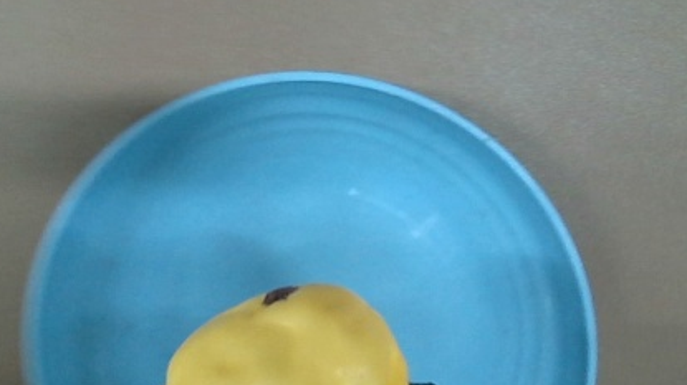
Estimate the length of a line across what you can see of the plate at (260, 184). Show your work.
True span ~ 18.6 cm
Opposite edges: (36, 257), (587, 291)
Span in pixels = sqrt((587 - 36)**2 + (291 - 257)**2) = 552 px
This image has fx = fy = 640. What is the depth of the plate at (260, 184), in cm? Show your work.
Depth = focal length * true span / span in pixels = 640 * 18.6 / 552 = 21.6 cm
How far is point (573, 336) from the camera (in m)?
0.216
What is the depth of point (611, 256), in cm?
23.1
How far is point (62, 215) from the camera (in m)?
0.218
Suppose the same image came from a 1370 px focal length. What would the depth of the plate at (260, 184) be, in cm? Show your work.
Depth = focal length * true span / span in pixels = 1370 * 18.6 / 552 = 46.2 cm
